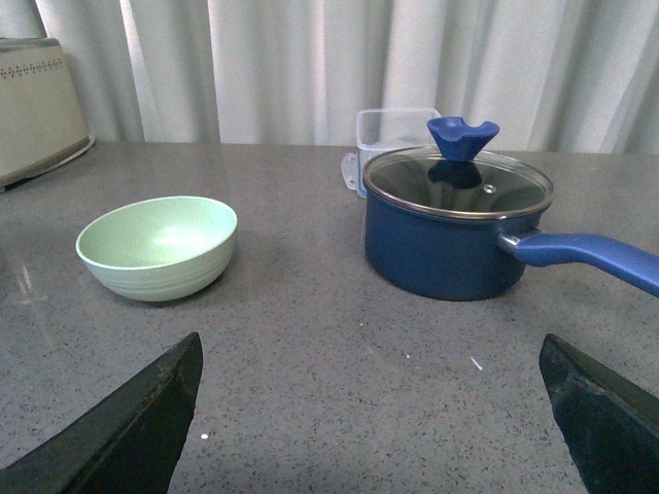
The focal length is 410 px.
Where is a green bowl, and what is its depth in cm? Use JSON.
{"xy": [159, 249], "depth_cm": 42.0}
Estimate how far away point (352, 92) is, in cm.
72.1
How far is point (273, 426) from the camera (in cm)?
25.7
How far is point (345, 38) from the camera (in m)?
0.676
